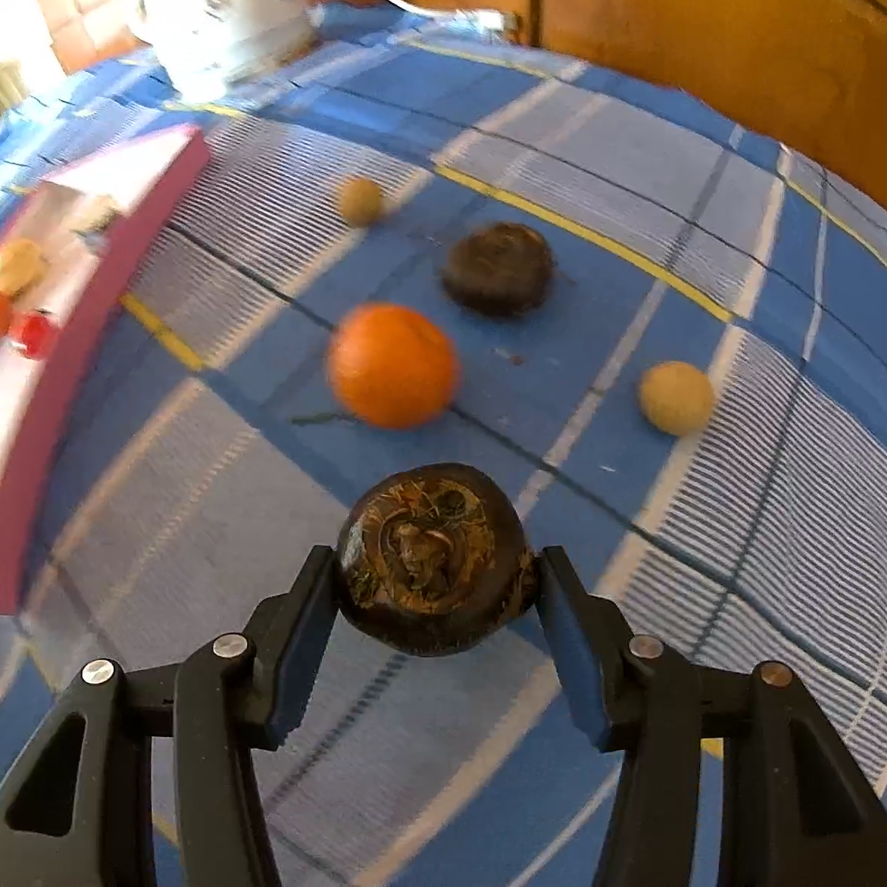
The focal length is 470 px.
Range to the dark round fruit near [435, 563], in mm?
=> 100
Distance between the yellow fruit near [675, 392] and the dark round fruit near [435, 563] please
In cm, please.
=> 10.2
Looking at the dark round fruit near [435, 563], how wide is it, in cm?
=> 4.7
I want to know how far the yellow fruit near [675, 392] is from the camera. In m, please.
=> 0.144
